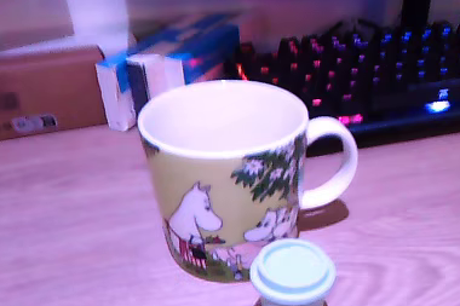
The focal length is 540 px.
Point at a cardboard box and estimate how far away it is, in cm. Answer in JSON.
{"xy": [1, 96], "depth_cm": 38.9}
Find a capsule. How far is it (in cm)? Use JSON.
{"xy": [291, 293], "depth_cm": 22.4}
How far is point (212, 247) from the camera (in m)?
0.27
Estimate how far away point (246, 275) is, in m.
0.28
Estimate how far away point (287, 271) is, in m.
0.23
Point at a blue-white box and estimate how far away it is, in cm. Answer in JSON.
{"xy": [164, 58], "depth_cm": 40.8}
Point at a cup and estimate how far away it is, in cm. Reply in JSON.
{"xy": [224, 173], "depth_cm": 23.8}
